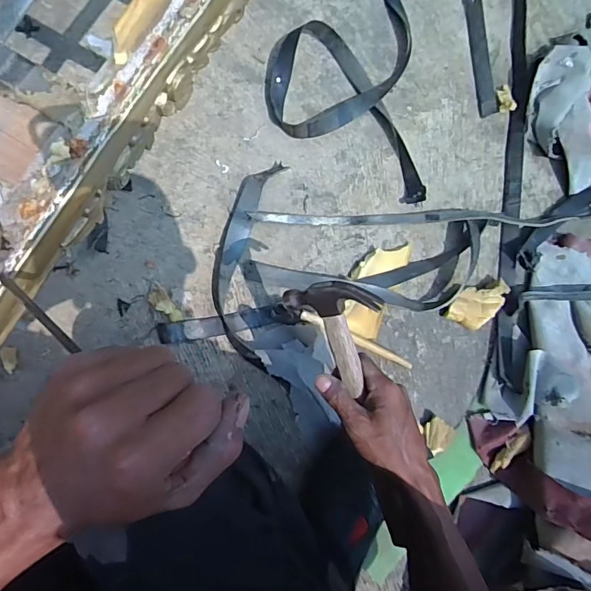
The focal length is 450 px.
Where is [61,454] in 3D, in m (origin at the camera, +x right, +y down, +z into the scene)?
(-0.109, 0.074, 0.215)

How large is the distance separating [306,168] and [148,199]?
0.252 meters

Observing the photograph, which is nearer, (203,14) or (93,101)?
(93,101)

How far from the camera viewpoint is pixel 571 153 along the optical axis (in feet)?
2.433

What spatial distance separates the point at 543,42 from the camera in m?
0.771

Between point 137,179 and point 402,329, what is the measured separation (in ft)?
1.555

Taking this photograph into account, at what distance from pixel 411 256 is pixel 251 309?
27.4 centimetres

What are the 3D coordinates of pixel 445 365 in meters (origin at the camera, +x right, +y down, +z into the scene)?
(0.237, 0.110, 0.715)

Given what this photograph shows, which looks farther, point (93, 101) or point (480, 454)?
point (480, 454)

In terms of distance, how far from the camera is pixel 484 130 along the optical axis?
758 millimetres

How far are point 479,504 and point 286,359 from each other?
373 millimetres

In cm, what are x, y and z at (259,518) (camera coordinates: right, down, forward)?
(-2.7, 16.6, 34.3)

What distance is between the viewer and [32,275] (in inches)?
14.46

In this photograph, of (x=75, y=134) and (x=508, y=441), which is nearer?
(x=75, y=134)

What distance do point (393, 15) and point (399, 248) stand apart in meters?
0.405

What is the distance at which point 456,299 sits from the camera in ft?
2.330

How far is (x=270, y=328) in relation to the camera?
0.686 meters

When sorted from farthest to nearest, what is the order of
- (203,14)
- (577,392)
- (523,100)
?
(523,100)
(577,392)
(203,14)

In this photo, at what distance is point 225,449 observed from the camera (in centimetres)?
24.4

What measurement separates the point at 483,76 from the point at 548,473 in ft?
2.082

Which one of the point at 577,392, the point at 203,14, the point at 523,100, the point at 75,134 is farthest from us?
the point at 523,100

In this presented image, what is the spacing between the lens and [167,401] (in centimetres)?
23.1

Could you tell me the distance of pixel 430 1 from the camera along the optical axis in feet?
2.484
